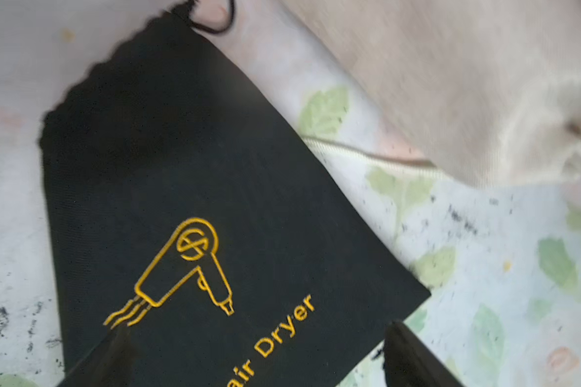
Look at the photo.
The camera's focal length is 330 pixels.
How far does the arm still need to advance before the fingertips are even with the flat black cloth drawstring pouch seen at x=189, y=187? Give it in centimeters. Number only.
11.5
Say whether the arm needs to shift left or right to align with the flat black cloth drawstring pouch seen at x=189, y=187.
left
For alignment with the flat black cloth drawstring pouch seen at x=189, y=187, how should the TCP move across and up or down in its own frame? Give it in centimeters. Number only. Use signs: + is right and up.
[-4.6, -2.2]
